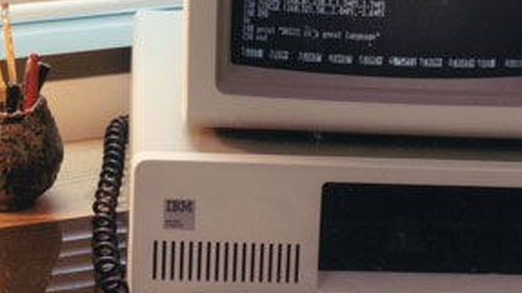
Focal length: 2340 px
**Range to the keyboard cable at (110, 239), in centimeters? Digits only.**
229.2

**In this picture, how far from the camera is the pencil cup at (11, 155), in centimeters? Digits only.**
233.8

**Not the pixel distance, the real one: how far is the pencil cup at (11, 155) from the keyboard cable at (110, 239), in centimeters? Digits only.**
13.7

